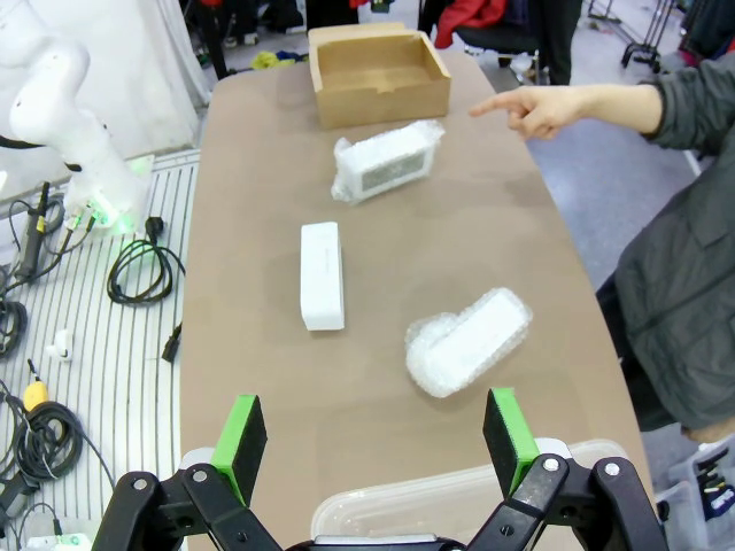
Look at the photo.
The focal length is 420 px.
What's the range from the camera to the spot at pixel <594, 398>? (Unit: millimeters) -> Approximately 484 mm
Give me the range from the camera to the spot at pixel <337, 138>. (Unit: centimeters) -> Approximately 72.5 cm
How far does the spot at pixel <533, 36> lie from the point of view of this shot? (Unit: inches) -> Approximately 73.8 in
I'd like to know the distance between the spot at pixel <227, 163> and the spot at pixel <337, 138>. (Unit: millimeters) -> Approximately 202 mm
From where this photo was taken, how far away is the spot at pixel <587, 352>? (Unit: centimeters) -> Approximately 51.6 cm
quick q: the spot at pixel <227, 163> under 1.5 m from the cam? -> Yes
